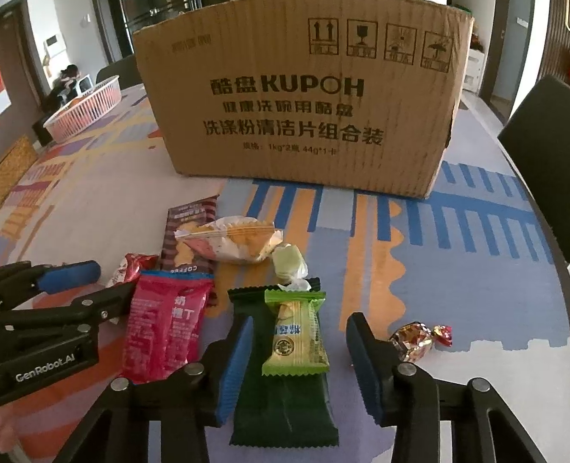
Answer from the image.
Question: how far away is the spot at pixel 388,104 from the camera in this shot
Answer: approximately 13.7 cm

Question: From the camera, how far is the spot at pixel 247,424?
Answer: approximately 10.1 cm

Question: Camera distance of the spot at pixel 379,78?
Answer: approximately 12.6 cm

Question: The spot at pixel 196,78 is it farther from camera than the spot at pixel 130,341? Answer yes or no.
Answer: yes

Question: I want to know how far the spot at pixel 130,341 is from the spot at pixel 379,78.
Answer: approximately 21.1 cm

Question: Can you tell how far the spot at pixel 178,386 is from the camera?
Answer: approximately 6.4 cm

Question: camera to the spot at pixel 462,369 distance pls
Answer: approximately 10.8 cm

